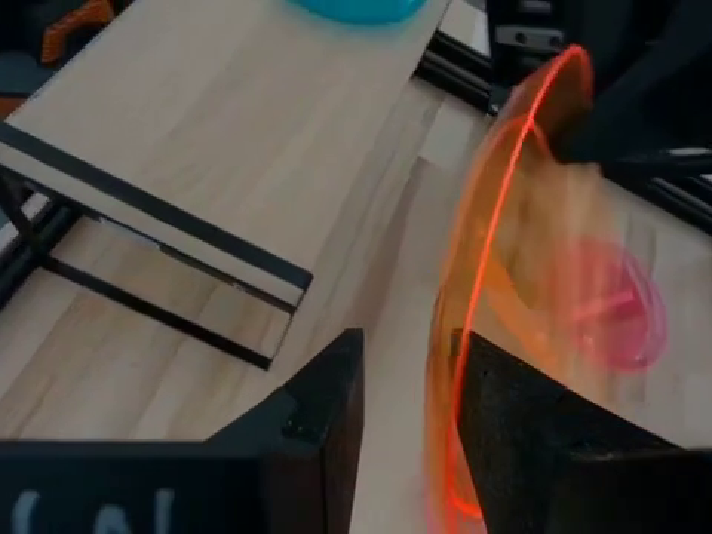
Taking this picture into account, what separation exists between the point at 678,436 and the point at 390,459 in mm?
323

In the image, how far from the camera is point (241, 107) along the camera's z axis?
32.5 cm

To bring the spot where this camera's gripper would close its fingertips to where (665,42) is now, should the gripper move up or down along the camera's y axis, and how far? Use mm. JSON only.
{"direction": "up", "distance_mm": 102}

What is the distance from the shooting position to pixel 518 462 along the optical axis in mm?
69

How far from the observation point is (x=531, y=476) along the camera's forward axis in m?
0.065

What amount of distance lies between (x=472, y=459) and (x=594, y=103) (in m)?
0.141

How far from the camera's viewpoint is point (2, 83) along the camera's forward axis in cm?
88.1

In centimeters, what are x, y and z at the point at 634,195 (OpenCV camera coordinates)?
(37.0, -9.6, 62.5)

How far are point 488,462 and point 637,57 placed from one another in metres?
0.183

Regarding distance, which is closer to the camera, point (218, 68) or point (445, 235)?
point (218, 68)

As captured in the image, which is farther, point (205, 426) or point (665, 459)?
point (205, 426)

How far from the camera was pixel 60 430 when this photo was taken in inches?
13.71

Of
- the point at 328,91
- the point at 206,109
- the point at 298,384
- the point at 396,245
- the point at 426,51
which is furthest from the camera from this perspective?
the point at 426,51

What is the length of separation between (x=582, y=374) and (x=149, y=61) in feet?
1.557

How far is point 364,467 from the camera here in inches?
15.49

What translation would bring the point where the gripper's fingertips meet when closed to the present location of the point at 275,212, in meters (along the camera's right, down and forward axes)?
(-0.064, -0.054, 0.192)

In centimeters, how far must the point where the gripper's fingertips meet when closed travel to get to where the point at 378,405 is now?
32.5

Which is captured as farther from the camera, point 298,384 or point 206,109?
point 206,109

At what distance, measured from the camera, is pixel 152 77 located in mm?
316

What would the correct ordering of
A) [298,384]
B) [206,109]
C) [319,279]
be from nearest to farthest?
[298,384]
[206,109]
[319,279]

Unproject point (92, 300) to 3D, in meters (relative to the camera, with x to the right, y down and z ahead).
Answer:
(-0.212, 0.027, 0.391)

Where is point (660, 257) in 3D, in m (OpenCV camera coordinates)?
(0.385, -0.012, 0.591)

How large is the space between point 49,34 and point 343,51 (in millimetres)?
766

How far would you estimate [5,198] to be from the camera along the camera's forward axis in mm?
314

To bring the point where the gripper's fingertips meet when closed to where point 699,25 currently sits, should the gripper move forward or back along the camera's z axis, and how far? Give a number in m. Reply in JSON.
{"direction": "forward", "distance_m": 0.056}

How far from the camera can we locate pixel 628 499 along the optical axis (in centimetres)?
4.5

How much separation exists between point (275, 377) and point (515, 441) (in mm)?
354
